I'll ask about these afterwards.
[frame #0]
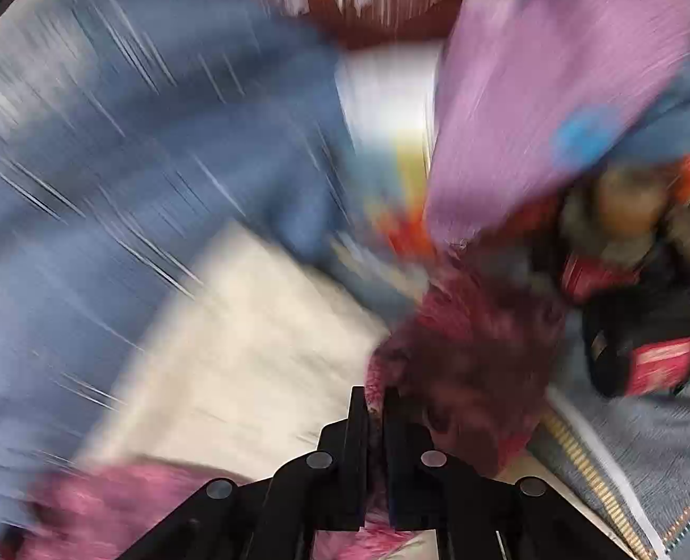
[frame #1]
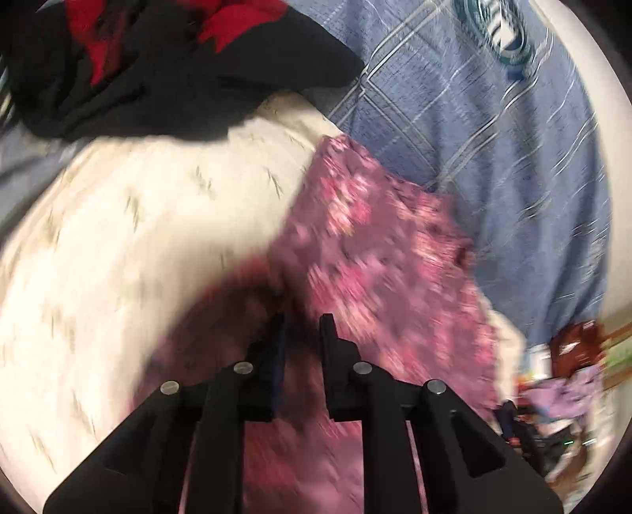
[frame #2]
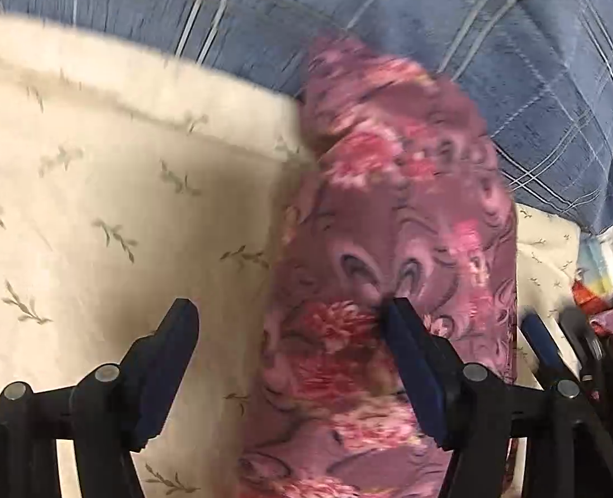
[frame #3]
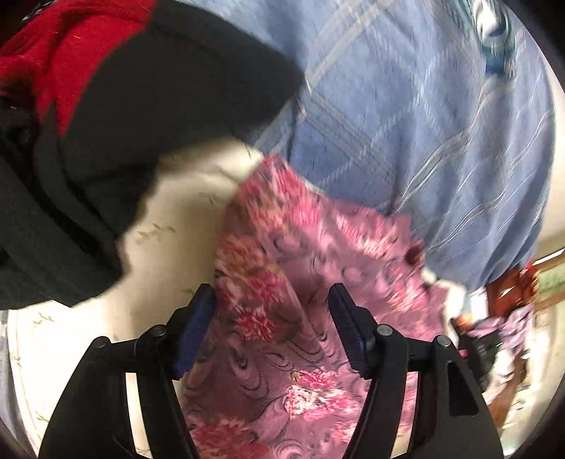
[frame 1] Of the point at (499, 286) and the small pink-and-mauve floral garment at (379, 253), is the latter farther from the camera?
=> No.
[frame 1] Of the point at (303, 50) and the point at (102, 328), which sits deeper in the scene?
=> The point at (303, 50).
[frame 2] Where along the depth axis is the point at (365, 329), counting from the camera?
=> ~12.5 cm.
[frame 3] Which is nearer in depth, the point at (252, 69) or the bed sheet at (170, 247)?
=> The point at (252, 69).
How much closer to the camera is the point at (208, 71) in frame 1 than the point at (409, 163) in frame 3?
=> 3.9 cm.
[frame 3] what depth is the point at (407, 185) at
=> ~18.8 cm.
